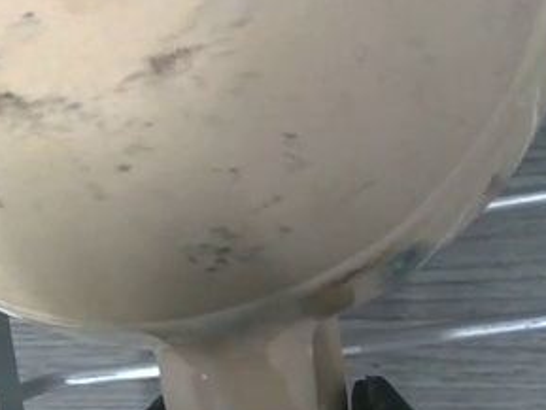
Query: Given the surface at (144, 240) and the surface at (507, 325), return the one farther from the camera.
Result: the surface at (507, 325)
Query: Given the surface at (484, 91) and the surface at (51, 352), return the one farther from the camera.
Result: the surface at (51, 352)
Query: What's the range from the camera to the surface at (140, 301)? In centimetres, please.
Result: ~8.3 centimeters
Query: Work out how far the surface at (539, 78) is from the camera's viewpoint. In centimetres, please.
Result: ~8.1 centimeters
